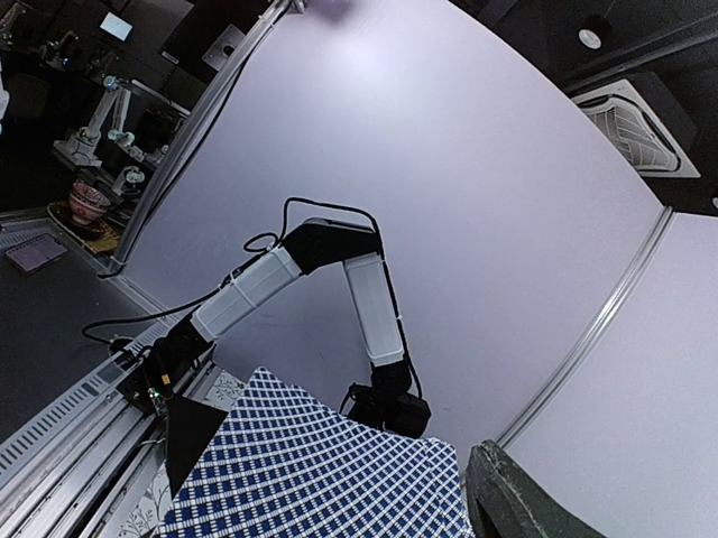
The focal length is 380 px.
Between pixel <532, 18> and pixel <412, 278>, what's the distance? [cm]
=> The vector from pixel <532, 18> to pixel <412, 278> has a length of 253.4 centimeters.
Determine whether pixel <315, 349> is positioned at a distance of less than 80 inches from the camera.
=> yes
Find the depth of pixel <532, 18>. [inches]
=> In camera coordinates, pixel <532, 18> has a depth of 85.1 inches.
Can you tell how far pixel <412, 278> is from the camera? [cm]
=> Pixel <412, 278> appears at a camera distance of 79.8 centimeters.
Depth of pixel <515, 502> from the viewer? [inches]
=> From the viewpoint of this photo, pixel <515, 502> is 2.5 inches away.
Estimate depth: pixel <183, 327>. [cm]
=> The camera is separated from pixel <183, 327> by 54.8 centimeters.
